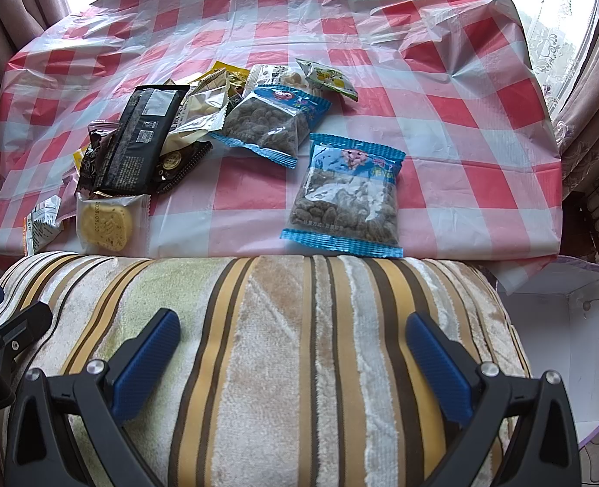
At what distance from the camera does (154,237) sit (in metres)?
0.190

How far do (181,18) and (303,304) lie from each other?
58.0cm

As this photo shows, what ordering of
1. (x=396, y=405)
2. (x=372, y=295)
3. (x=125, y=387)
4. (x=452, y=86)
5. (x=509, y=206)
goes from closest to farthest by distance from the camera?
(x=125, y=387)
(x=396, y=405)
(x=372, y=295)
(x=509, y=206)
(x=452, y=86)

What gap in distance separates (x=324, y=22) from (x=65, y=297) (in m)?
0.496

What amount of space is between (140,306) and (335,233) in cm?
12.6

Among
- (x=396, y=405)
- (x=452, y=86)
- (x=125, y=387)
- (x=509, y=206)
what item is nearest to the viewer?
(x=125, y=387)

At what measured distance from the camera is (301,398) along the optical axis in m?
0.085

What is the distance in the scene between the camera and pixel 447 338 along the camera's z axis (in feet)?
0.280

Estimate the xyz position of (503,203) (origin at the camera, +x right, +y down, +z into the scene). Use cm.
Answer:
(19.6, -3.7, 19.8)

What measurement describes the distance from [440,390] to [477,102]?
343mm

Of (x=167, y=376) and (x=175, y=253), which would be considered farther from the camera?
(x=175, y=253)

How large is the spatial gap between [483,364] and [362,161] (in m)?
0.161

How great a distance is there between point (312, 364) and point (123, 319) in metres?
0.091

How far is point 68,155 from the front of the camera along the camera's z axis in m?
0.247

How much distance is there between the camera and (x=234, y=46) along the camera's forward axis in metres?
0.322

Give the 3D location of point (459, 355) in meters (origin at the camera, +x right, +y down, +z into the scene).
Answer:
(0.056, 0.039, 0.075)

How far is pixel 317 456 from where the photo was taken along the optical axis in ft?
0.227

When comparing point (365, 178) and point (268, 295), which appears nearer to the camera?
point (268, 295)

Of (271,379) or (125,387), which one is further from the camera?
(271,379)

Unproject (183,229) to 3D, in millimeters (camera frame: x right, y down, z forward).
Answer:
(-89, -11, 191)

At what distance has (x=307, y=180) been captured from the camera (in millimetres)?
188

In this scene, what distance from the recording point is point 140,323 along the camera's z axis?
105mm

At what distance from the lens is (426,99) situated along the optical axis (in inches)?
10.11
